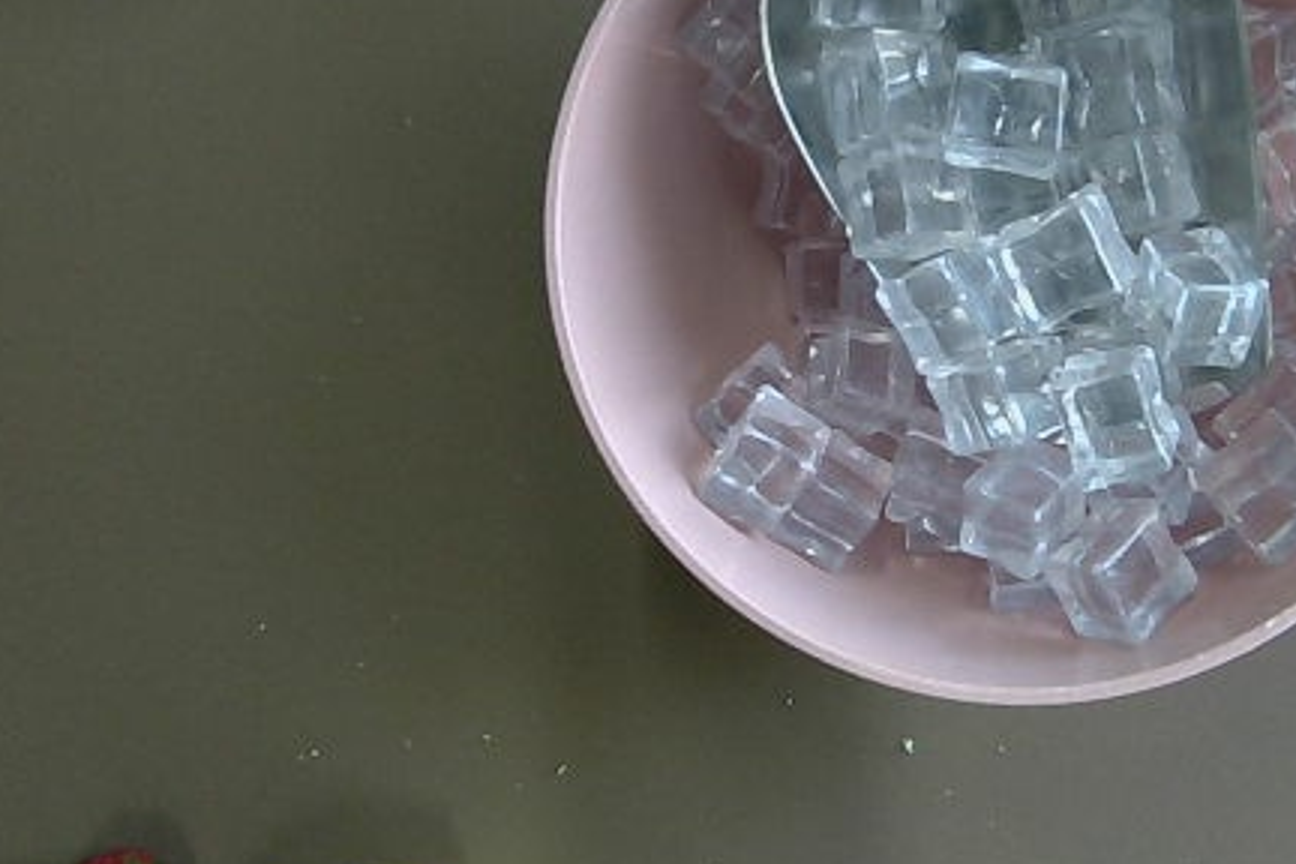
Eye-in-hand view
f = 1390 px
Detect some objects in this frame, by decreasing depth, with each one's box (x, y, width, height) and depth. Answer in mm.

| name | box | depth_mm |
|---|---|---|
| clear ice cube | [960, 444, 126, 135] | 303 |
| clear ice cube | [1047, 501, 150, 144] | 301 |
| clear ice cube | [819, 30, 135, 123] | 301 |
| clear ice cube | [876, 246, 141, 126] | 299 |
| clear ice cube | [837, 141, 138, 120] | 299 |
| clear ice cube | [1035, 27, 153, 117] | 296 |
| clear ice cube | [1050, 345, 135, 144] | 295 |
| clear ice cube | [945, 51, 123, 126] | 295 |
| clear ice cube | [993, 186, 144, 144] | 292 |

